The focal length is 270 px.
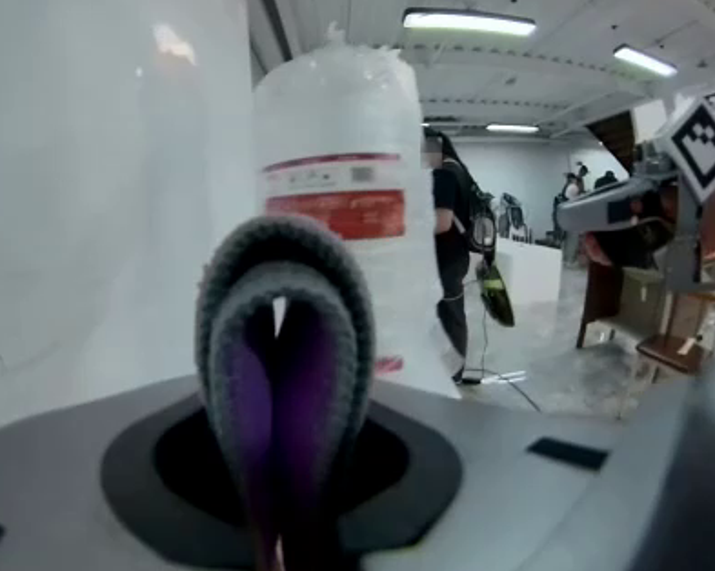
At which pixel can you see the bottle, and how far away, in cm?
[335,175], 29.6 cm

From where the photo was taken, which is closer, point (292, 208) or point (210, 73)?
point (292, 208)

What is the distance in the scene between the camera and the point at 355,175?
0.979 ft

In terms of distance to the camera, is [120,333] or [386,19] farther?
[386,19]

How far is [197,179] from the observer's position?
593 millimetres

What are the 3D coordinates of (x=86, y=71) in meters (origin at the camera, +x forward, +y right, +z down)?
(0.193, -0.388, -0.312)

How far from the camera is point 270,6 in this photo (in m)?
1.33

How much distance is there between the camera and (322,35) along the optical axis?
1941 millimetres

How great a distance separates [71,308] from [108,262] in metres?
0.10

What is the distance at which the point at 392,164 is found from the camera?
30.9cm

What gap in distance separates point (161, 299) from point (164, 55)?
1.869ft

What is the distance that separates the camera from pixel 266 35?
1.51 m

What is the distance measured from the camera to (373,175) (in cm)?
30.4

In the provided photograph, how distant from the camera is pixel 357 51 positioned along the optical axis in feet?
0.90

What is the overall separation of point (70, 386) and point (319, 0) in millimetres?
2688

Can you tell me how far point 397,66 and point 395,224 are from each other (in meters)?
0.21

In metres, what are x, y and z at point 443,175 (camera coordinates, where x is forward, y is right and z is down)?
(1.376, 0.465, -0.550)

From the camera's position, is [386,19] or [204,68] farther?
[386,19]

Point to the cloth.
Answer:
(281, 357)
